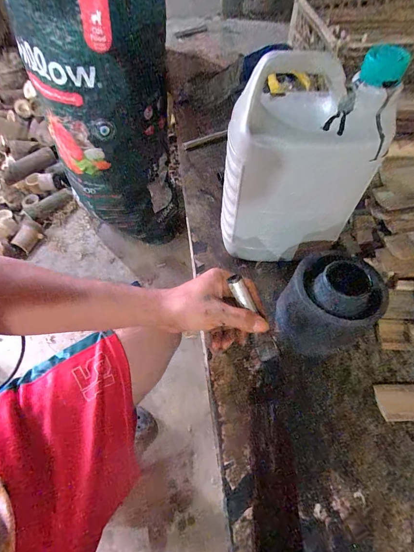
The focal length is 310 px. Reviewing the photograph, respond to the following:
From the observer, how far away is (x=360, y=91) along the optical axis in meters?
0.318

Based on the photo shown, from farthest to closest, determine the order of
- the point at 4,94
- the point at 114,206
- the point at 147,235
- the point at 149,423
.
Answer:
the point at 4,94
the point at 147,235
the point at 114,206
the point at 149,423

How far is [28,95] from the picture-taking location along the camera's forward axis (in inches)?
49.50

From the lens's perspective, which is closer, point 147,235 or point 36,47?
point 36,47

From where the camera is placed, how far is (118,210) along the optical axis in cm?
104.7

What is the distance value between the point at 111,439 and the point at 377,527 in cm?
35.7

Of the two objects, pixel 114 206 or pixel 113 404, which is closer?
pixel 113 404

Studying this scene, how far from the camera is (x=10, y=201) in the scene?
1224mm

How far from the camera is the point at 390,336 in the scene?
1.335ft

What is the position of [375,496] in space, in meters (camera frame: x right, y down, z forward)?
(0.180, 0.237, 0.321)

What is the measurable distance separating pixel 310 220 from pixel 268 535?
1.176 feet

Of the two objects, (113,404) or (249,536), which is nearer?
(249,536)

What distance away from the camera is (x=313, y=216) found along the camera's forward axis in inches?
15.72

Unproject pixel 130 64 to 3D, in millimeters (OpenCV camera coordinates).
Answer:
(-167, -455, 682)

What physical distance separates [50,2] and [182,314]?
0.616m

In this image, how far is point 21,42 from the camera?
0.681 meters

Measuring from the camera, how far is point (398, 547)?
0.297m

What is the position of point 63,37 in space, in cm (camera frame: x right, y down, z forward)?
(-28.3, -46.6, 61.7)

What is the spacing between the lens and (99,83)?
0.696 m

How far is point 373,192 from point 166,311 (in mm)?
305

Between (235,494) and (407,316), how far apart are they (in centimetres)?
30.9

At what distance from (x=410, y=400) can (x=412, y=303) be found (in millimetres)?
124

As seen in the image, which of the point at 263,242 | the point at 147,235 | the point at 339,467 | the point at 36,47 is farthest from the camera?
the point at 147,235
